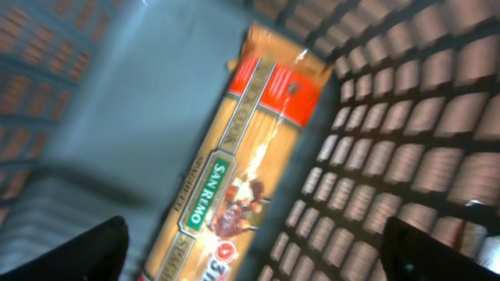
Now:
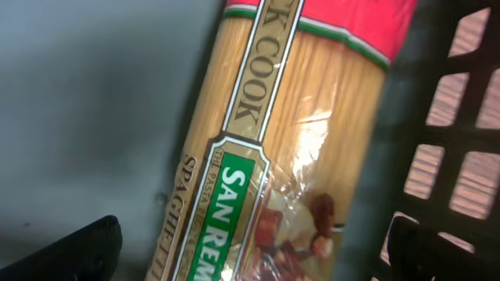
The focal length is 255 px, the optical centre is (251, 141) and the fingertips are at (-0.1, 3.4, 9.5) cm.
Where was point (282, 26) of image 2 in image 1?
[250, 105]
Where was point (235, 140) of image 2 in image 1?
[223, 152]
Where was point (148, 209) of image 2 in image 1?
[173, 181]
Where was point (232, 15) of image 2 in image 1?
[229, 96]
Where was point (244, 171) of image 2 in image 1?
[225, 166]
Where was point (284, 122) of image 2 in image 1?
[246, 147]
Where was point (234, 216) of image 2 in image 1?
[217, 186]
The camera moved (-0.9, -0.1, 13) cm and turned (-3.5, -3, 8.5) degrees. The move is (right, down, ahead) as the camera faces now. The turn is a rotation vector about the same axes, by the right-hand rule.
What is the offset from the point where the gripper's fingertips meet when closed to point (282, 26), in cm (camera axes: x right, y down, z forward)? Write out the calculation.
In image 1: (250, 105)
Lens distortion: small
Without the rotation = (250, 105) rotated by (3.5, 3, -8.5) degrees = (257, 89)
Parallax in y = 89 − 26 = 63 px
Pixels from centre = 89 − 141 = -52 px
Depth = (focal length × move down − pixels from centre × move ahead) ÷ parallax = (255 × (-0.1) − (-52) × 13) ÷ 63 = (-25.5 − (-676)) ÷ 63 = 650.5 ÷ 63 = 10.3 cm
Right of the camera = (x − centre x) × depth ÷ focal length = (282 − 251) × 10.3 ÷ 255 = 1.3 cm
Down from the camera = (y − centre y) × depth ÷ focal length = (26 − 141) × 10.3 ÷ 255 = -4.6 cm
From the fingertips = (right, down, depth) − fingertips = (1.3, -4.6, 10.3) − (-0.1, 3.4, 9.5) = (1.4, -8.0, 0.8) cm
Is that point where the fingertips would close? no
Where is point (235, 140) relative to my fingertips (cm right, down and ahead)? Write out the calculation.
In image 1: (223, 152)
Lens distortion: small
Without the rotation = (223, 152) rotated by (3.5, 3, -8.5) degrees = (237, 139)
Parallax in x = 237 − 235 = 2 px, too small to triangulate
Depth ≈ 9.4 cm
Right of the camera = (x − centre x) × depth ÷ focal length = (235 − 251) × 9.4 ÷ 255 = -0.6 cm
Down from the camera = (y − centre y) × depth ÷ focal length = (140 − 141) × 9.4 ÷ 255 = 0.0 cm
From the fingertips = (right, down, depth) − fingertips = (-0.6, 0.0, 9.4) − (-0.1, 3.4, 9.5) = (-0.5, -3.4, -0.1) cm
Is that point where the fingertips would close? no
